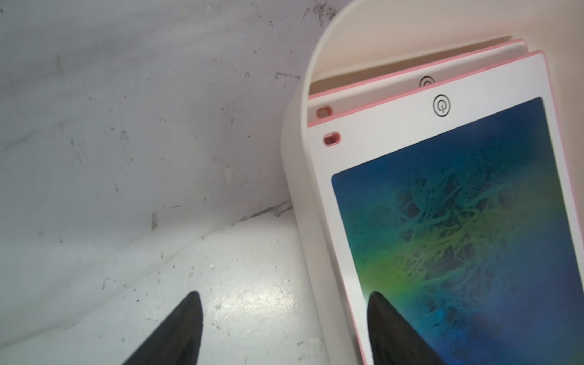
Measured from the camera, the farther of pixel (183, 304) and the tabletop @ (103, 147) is the tabletop @ (103, 147).
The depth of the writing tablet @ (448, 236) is 14.8cm.
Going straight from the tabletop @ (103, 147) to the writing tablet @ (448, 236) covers 21.1cm.
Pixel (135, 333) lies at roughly 14.4cm from the camera.
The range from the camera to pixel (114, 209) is 13.6cm.
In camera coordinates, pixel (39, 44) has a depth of 12.2cm.
